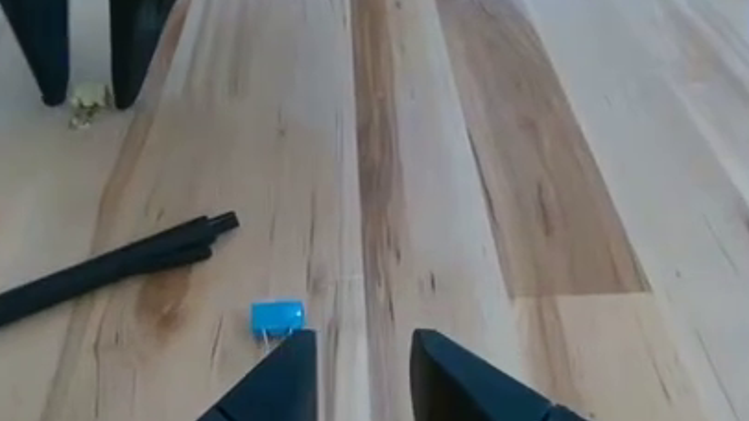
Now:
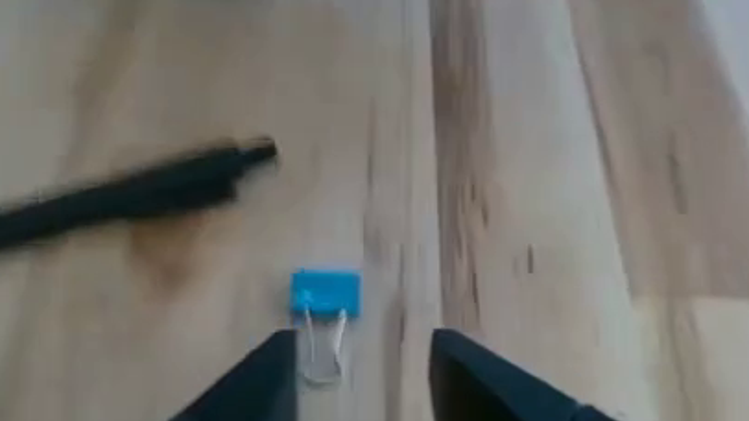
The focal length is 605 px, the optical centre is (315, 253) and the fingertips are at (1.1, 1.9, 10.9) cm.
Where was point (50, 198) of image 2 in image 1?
[83, 267]
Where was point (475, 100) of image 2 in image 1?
[390, 177]
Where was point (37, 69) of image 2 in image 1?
[72, 185]
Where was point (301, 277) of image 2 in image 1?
[259, 308]
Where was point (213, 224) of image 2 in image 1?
[196, 277]
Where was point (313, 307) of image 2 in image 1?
[268, 328]
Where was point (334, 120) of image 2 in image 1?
[284, 199]
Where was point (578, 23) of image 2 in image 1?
[468, 112]
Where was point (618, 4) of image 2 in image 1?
[498, 95]
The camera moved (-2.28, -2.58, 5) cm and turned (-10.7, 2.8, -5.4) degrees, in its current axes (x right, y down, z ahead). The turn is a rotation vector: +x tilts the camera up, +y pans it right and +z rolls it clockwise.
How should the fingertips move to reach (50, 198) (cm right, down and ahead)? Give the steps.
In image 1: (83, 267)
Lens distortion: small
Without the rotation = (83, 267) rotated by (10.7, -2.8, 5.4) degrees = (49, 128)
Disparity in y = 128 - 198 = -70 px
Pixels from centre = 128 - 253 = -125 px
Depth = (focal length * move down - pixels from centre * move ahead) / disparity = (605 * (-2.58) - (-125) * 5) / (-70) = (-1560.9 - (-625)) / (-70) = -935.9 / (-70) = 13.4 cm
Right of the camera = (x - centre x) * depth / focal length = (50 - 315) * 13.4 / 605 = -5.9 cm
Down from the camera = (y - centre y) * depth / focal length = (198 - 253) * 13.4 / 605 = -1.2 cm
From the fingertips = (right, down, depth) - fingertips = (-5.9, -1.2, 13.4) - (1.1, 1.9, 10.9) = (-7.0, -3.1, 2.5) cm
Would closing now pinch that exact spot? no
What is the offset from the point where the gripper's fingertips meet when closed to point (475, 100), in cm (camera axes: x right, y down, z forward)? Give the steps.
In image 1: (390, 177)
Lens distortion: small
Without the rotation = (390, 177) rotated by (10.7, -2.8, 5.4) degrees = (375, 65)
Disparity in x = 375 - 475 = -100 px
Pixels from centre = 375 - 315 = 60 px
Depth = (focal length * move right - pixels from centre * move ahead) / disparity = (605 * (-2.28) - 60 * 5) / (-100) = (-1379.4 - 300) / (-100) = -1679.4 / (-100) = 16.8 cm
Right of the camera = (x - centre x) * depth / focal length = (475 - 315) * 16.8 / 605 = 4.4 cm
Down from the camera = (y - centre y) * depth / focal length = (100 - 253) * 16.8 / 605 = -4.2 cm
From the fingertips = (right, down, depth) - fingertips = (4.4, -4.2, 16.8) - (1.1, 1.9, 10.9) = (3.3, -6.1, 5.9) cm
Would closing now pinch that exact spot? no
